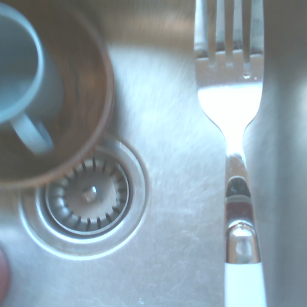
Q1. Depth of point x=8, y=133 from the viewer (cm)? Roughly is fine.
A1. 35

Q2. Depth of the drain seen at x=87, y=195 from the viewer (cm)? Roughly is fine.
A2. 37

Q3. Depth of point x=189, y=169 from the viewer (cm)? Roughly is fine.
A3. 35

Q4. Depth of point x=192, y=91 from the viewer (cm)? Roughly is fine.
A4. 35

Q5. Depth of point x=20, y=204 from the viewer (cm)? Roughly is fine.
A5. 35

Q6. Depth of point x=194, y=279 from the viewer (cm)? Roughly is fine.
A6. 33

